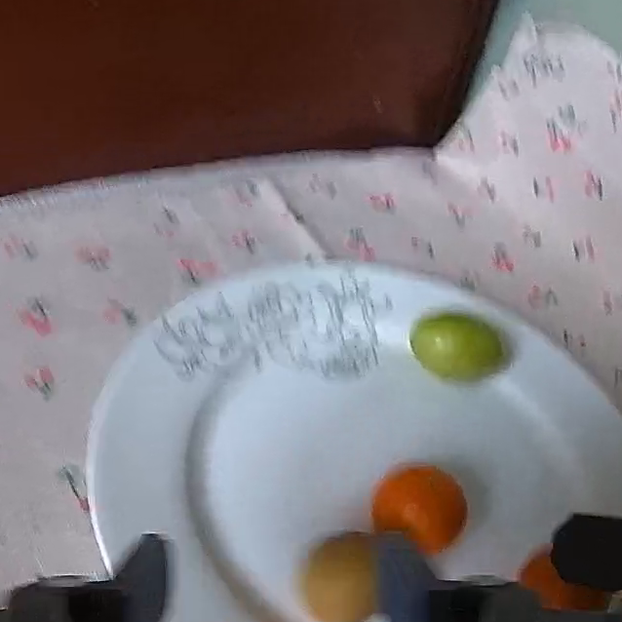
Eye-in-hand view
(1) Find the true width of the green fruit. I need it in cm. Just the number.
Solution: 2.6
(2) From where this photo was taken, how far away is the green fruit? I need it in cm. Just the number.
Solution: 26.9
